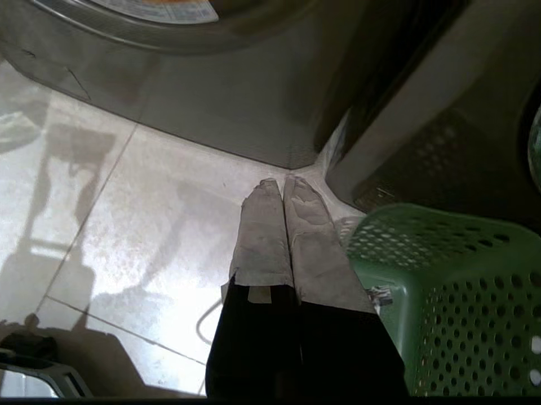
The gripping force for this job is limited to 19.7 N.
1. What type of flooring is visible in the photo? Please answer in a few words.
Light-coloured tile flooring.
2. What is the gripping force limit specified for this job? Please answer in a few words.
19.7 N.
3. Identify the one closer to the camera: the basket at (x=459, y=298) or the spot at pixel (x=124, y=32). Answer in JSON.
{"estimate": "spot at pixel (x=124, y=32)"}
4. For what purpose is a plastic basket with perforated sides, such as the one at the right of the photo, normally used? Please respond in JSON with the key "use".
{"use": "holding and carrying items such as laundry"}
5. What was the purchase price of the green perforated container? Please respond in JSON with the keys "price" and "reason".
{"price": null, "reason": "The purchase price cannot be determined from the photo."}
